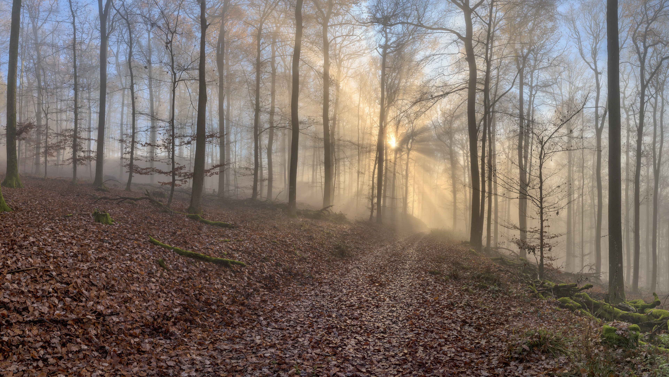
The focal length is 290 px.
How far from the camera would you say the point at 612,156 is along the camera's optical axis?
349 inches

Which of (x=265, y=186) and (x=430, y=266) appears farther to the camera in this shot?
(x=265, y=186)

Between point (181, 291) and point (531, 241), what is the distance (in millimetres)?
13025

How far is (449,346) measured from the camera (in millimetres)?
4922

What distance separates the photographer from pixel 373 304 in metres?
7.03

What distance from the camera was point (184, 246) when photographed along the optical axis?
8.24m

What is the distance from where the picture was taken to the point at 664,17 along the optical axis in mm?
12812

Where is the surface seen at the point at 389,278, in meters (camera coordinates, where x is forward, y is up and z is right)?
(9.29, -2.86, 1.76)

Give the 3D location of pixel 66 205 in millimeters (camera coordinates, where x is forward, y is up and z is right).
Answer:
(10203, -588, -9379)

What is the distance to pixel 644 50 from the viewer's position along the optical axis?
13.0 meters

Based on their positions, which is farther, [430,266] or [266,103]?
[266,103]

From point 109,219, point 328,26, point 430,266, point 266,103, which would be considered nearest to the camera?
point 109,219

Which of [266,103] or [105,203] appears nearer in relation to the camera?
[105,203]

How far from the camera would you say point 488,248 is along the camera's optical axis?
15930mm

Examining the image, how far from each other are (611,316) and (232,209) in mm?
16367

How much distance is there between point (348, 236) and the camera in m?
15.1

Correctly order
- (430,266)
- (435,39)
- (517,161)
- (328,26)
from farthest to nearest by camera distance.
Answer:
(517,161)
(328,26)
(435,39)
(430,266)

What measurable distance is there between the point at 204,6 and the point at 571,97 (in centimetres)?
2515

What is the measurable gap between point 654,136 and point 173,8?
98.4 ft

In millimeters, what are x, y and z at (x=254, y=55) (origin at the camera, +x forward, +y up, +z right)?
(20203, 9204, -5503)

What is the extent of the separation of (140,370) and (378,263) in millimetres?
8525

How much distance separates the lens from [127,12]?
15242 millimetres

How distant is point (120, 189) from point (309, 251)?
50.7 feet
